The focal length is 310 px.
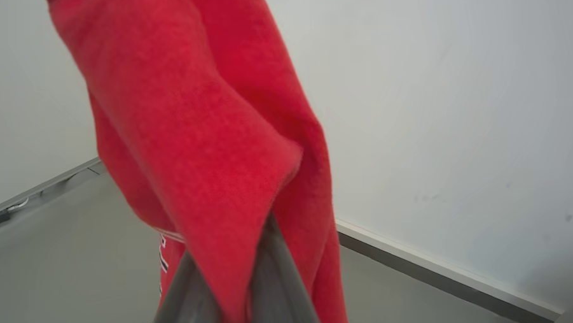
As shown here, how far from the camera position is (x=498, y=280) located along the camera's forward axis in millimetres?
603

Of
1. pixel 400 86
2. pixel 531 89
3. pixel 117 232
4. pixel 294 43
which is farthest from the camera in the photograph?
pixel 117 232

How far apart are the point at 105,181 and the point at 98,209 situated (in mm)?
130

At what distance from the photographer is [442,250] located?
63.3cm

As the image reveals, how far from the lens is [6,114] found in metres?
0.648

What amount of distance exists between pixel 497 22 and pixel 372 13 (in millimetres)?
170

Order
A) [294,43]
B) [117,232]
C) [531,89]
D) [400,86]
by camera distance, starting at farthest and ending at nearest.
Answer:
[117,232]
[294,43]
[400,86]
[531,89]

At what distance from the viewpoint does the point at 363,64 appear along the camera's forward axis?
21.75 inches

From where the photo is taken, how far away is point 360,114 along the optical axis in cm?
59.6

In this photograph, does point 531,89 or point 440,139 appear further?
point 440,139

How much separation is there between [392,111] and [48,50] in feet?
2.591

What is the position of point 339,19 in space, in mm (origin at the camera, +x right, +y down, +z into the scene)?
(88, -239, 540)

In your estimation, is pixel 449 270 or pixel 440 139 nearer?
pixel 440 139

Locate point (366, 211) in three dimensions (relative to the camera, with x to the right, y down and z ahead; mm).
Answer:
(172, 107, 684)

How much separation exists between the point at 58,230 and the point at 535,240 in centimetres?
103.4

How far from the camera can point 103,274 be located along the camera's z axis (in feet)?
2.107

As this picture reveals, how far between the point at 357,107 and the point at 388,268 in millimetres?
375

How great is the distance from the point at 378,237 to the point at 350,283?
0.118 metres

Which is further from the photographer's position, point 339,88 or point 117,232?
point 117,232

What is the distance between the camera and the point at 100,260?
67.2cm

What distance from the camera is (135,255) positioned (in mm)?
693

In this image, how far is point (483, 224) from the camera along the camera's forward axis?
573 mm

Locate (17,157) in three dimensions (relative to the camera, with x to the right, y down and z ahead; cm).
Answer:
(-68.4, -1.2, 69.7)
